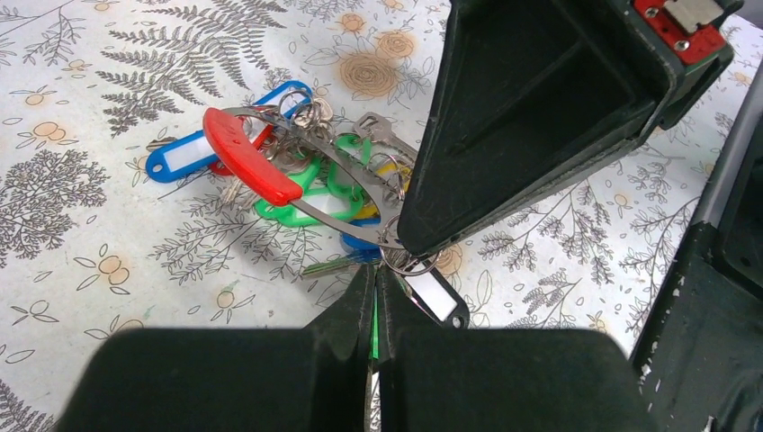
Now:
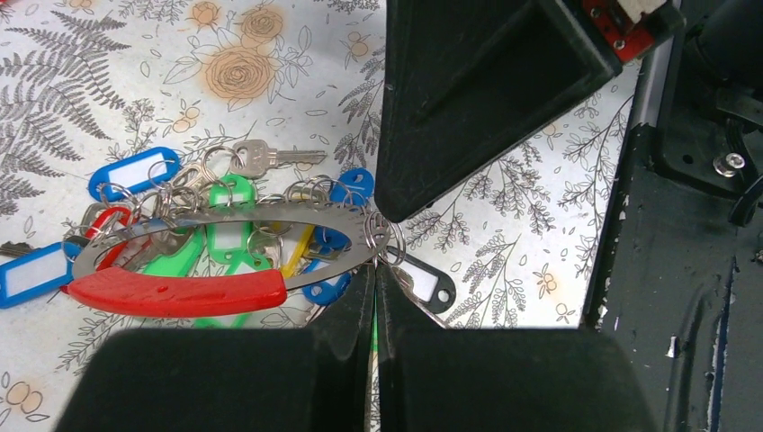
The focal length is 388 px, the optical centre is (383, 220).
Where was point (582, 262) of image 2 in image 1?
[633, 320]
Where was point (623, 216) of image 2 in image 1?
[676, 293]
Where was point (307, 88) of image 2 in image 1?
[421, 103]
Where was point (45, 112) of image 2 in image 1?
[203, 54]
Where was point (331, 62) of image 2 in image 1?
hidden
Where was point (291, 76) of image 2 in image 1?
[410, 89]
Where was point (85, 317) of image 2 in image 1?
[185, 221]
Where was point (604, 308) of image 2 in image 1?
[648, 367]
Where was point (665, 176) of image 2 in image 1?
[720, 272]
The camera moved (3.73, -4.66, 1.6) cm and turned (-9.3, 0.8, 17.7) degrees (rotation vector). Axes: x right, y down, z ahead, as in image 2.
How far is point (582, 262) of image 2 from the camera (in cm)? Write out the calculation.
Same point in image 1: (633, 320)
Lens distortion: small
Corrected for the turn = (633, 320) rotated by (9.3, -0.8, -17.7) degrees = (631, 178)
Parallax in y = 178 − 262 = -84 px
Pixels from centre = 178 − 220 = -42 px
Depth = (focal length × move down − pixels from centre × move ahead) / parallax = (388 × (-4.66) − (-42) × 1.6) / (-84) = (-1808.08 − (-67.2)) / (-84) = -1740.88 / (-84) = 20.7 cm
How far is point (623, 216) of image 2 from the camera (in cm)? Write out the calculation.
Same point in image 1: (676, 293)
Lens distortion: small
Corrected for the turn = (676, 293) rotated by (9.3, -0.8, -17.7) degrees = (667, 139)
Parallax in y = 139 − 216 = -77 px
Pixels from centre = 139 − 220 = -81 px
Depth = (focal length × move down − pixels from centre × move ahead) / parallax = (388 × (-4.66) − (-81) × 1.6) / (-77) = (-1808.08 − (-129.6)) / (-77) = -1678.48 / (-77) = 21.8 cm
